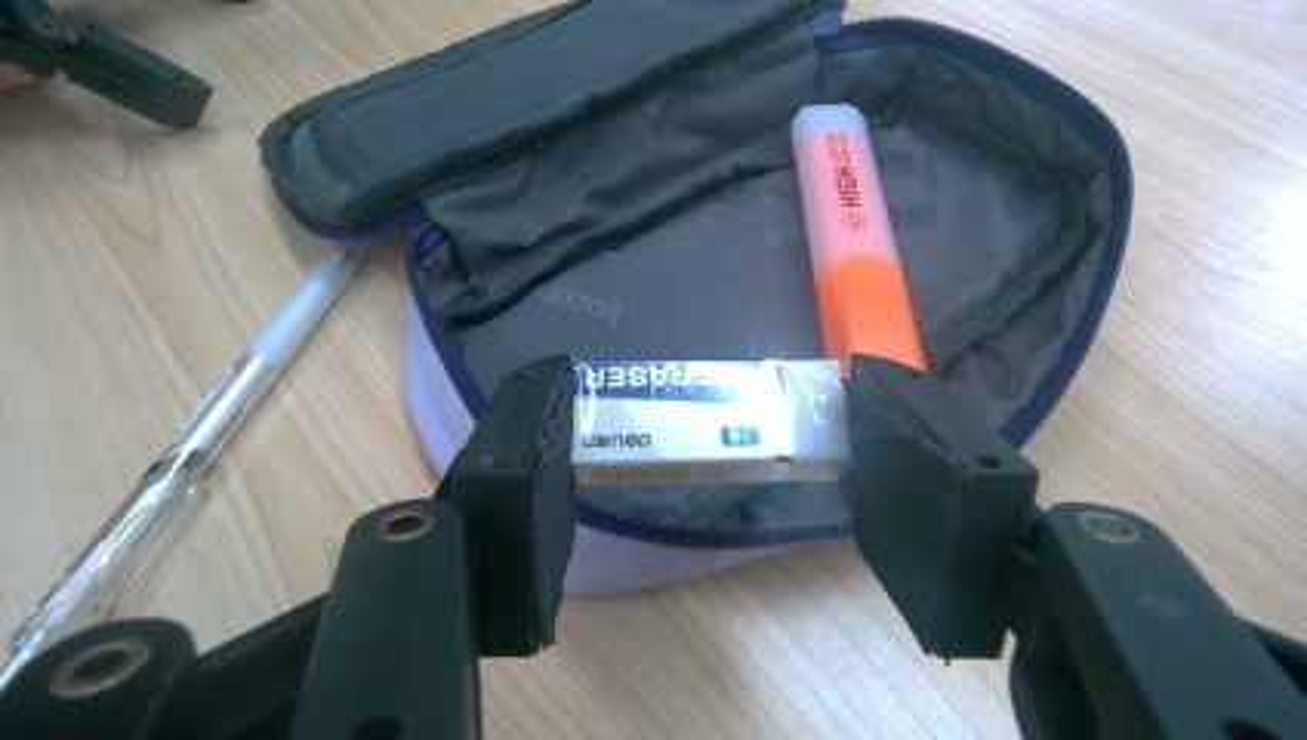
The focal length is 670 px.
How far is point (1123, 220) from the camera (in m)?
0.17
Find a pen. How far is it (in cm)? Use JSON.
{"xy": [201, 448], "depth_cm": 17.9}
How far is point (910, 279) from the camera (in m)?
0.21
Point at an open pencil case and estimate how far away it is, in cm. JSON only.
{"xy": [984, 232], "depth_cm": 21.5}
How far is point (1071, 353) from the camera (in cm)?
16.6
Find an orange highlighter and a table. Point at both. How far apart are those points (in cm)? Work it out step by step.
Orange highlighter: at (855, 232), depth ~ 19.8 cm
Table: at (1234, 383), depth ~ 19.8 cm
Difference in the image plane ~ 12.2 cm
Depth difference = 19.8 - 19.8 = 0.0 cm
Straight-line distance = sqrt(difference in the image plane**2 + depth difference**2) = sqrt(12.2**2 + 0.0**2) = 12.2 cm
